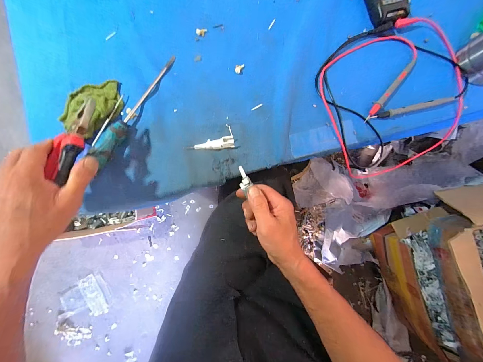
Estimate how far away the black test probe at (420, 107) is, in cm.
35.8
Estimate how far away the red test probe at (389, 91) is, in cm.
36.5
